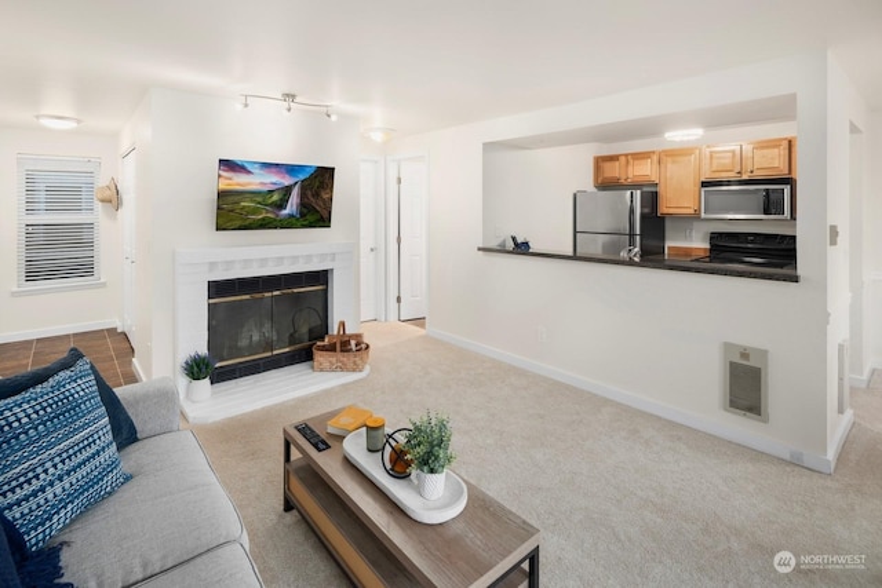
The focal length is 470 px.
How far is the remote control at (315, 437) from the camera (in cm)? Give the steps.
Edge pixels: (298, 423), (326, 450)
True size across the view ≈ 18.3 cm
Size in pixels = sqrt((326 - 298)^2 + (450 - 423)^2) = 39 px
Depth = focal length * true size / size in pixels = 470 * 18.3 / 39 = 220.5 cm
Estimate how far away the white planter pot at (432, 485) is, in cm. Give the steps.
Edge pixels: (414, 480), (445, 480)
True size across the view ≈ 11.2 cm
Size in pixels = 445 - 414 = 31 px
Depth = focal length * true size / size in pixels = 470 * 11.2 / 31 = 169.8 cm
